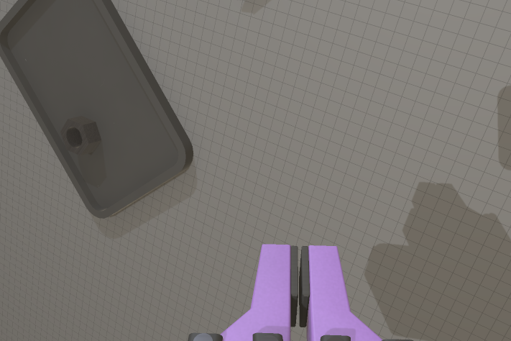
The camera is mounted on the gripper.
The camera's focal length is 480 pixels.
Operator: How far back from the lens is the tray at (x=99, y=86)?
Robot: approx. 45.5cm
Operator: Check the distance from my fingertips to the spot at (x=496, y=59).
Robot: approx. 23.9cm
Operator: For alignment with the tray at (x=99, y=86), would you move the gripper left or right?
Robot: left
Operator: tcp to the spot at (x=479, y=38) along the approach axis, how far
Robot: approx. 20.4cm
Operator: Before grasping the spot at (x=479, y=38), does the gripper need to go left? Answer yes or no.
Robot: no
